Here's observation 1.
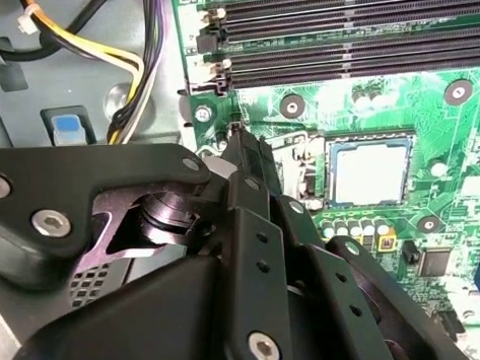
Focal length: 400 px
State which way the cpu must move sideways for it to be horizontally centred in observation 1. left
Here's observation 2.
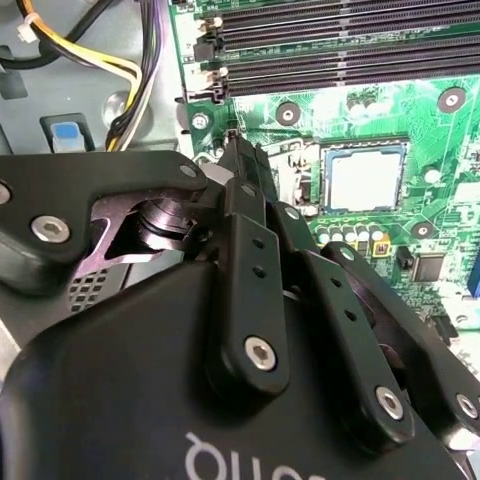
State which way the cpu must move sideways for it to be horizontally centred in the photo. left
